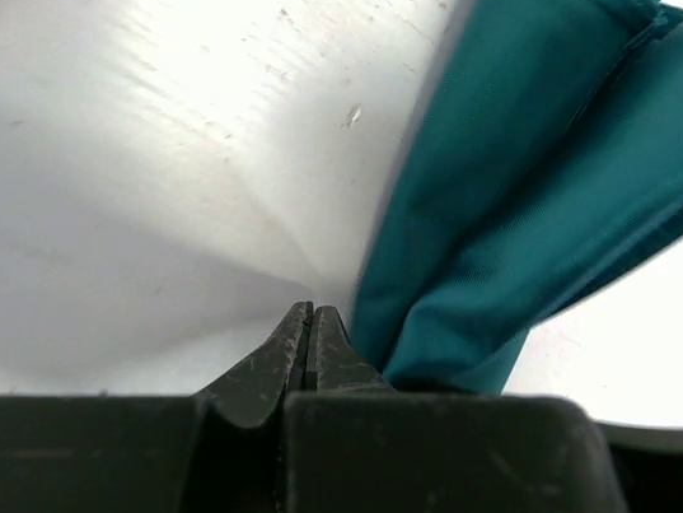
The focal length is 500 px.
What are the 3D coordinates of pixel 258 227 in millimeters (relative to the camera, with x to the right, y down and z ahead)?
(-24, -8, 143)

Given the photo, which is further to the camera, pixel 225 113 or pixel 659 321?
pixel 659 321

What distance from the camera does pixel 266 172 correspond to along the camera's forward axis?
0.138 m

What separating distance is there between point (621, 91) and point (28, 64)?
148mm

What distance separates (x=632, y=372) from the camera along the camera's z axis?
0.911 feet

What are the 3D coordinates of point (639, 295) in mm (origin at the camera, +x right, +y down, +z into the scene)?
(149, 20, 251)

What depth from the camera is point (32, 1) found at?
101mm

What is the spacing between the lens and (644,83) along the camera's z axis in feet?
0.437

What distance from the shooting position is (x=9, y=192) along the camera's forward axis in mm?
111

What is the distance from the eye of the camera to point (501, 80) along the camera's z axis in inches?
5.55

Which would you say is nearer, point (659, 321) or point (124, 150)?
point (124, 150)

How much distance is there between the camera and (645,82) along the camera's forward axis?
0.133 meters

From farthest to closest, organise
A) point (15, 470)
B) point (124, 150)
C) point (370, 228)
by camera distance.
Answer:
1. point (370, 228)
2. point (124, 150)
3. point (15, 470)

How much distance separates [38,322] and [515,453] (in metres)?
0.127

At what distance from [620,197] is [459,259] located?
4.9 cm

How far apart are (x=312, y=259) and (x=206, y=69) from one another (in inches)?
2.44

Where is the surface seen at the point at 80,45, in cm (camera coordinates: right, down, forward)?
(-5.7, -4.6, 10.7)

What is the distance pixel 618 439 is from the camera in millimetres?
135

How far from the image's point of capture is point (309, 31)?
12.9 centimetres

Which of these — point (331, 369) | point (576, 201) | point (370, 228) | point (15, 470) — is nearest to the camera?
point (15, 470)

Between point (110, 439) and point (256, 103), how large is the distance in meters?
0.110

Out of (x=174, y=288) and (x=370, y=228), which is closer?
(x=174, y=288)
